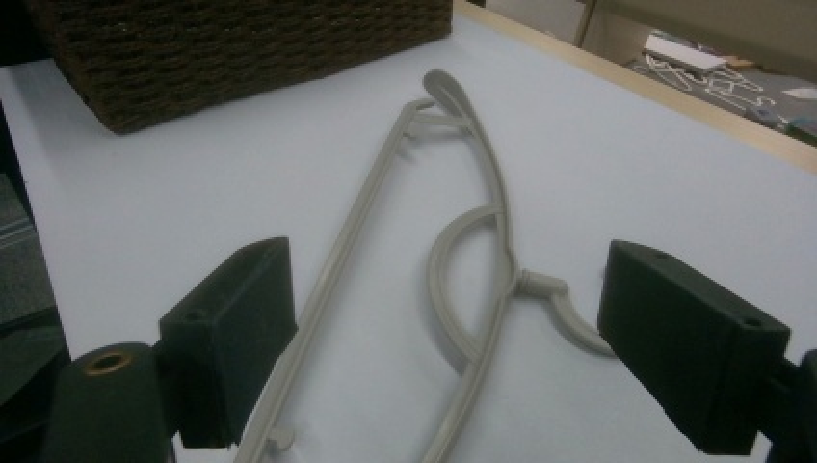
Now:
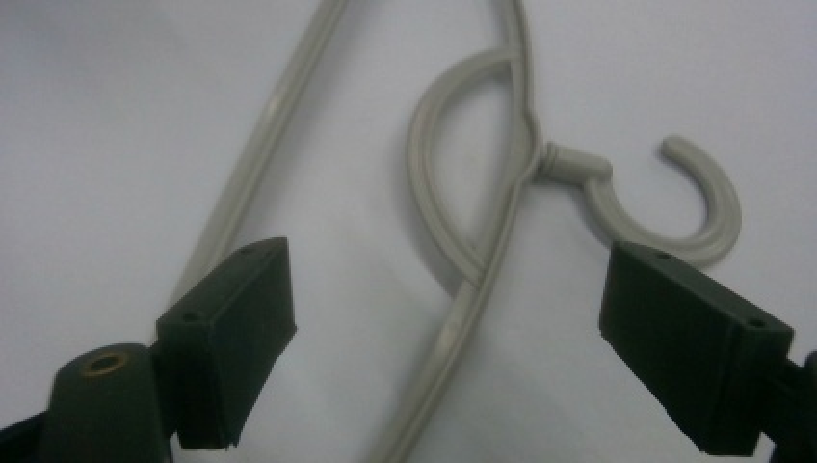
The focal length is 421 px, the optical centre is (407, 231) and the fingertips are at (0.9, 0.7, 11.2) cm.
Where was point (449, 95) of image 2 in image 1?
[456, 236]
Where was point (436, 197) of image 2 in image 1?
[447, 306]
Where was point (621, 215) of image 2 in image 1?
[578, 320]
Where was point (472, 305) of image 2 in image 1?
[474, 379]
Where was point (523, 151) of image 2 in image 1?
[506, 274]
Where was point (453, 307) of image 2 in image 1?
[461, 381]
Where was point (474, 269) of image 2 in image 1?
[475, 354]
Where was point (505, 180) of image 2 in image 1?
[494, 296]
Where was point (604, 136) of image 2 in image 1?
[563, 264]
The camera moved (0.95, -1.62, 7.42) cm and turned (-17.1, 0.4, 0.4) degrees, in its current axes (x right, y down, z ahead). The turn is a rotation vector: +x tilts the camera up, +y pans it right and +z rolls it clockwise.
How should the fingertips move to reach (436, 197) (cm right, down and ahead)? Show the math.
Same point in image 1: (447, 306)
Lens distortion: small
Corrected for the turn = (447, 306) rotated by (17.1, -0.4, -0.4) degrees = (444, 179)
Shift in y = 179 − 197 = -18 px
Pixels from centre = 179 − 231 = -52 px
Depth = (focal length × move down − pixels from centre × move ahead) / shift = (421 × (-1.62) − (-52) × 7.42) / (-18) = (-682.02 − (-385.84)) / (-18) = -296.18 / (-18) = 16.5 cm
Right of the camera = (x − centre x) × depth / focal length = (436 − 407) × 16.5 / 421 = 1.1 cm
Down from the camera = (y − centre y) × depth / focal length = (197 − 231) × 16.5 / 421 = -1.3 cm
From the fingertips = (right, down, depth) − fingertips = (1.1, -1.3, 16.5) − (0.9, 0.7, 11.2) = (0.2, -2.0, 5.3) cm
Is that point where the fingertips would close? no
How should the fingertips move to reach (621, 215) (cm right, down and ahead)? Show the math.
Same point in image 1: (578, 320)
Lens distortion: small
Corrected for the turn = (578, 320) rotated by (17.1, -0.4, -0.4) degrees = (572, 192)
Shift in x = 572 − 621 = -49 px
Pixels from centre = 572 − 407 = 165 px
Depth = (focal length × move right − pixels from centre × move ahead) / shift = (421 × 0.95 − 165 × 7.42) / (-49) = (399.95 − 1224.3) / (-49) = -824.35 / (-49) = 16.8 cm
Right of the camera = (x − centre x) × depth / focal length = (621 − 407) × 16.8 / 421 = 8.5 cm
Down from the camera = (y − centre y) × depth / focal length = (215 − 231) × 16.8 / 421 = -0.6 cm
From the fingertips = (right, down, depth) − fingertips = (8.5, -0.6, 16.8) − (0.9, 0.7, 11.2) = (7.6, -1.3, 5.6) cm
Is that point where the fingertips would close? no
